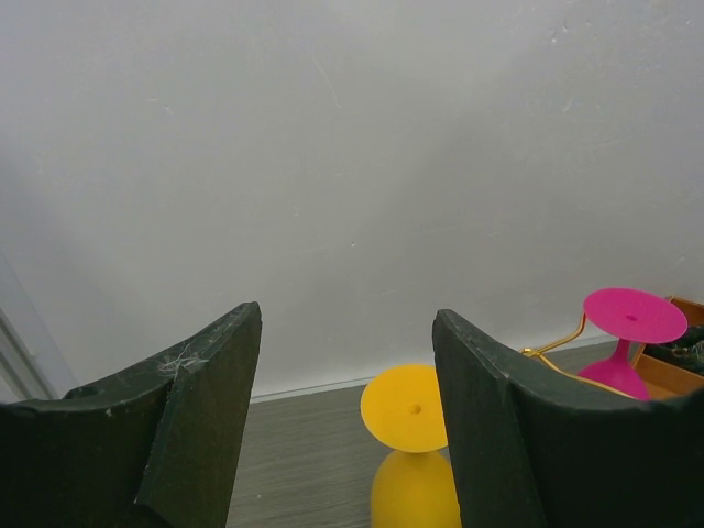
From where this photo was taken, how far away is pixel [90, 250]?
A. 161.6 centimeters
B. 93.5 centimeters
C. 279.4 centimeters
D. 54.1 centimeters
D

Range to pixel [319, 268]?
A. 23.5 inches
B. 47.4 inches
A

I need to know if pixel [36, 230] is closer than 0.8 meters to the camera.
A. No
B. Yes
B

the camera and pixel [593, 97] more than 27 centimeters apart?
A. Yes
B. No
A

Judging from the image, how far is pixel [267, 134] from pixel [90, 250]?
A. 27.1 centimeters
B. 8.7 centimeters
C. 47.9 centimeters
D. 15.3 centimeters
A

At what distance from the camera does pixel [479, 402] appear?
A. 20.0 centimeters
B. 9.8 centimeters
B

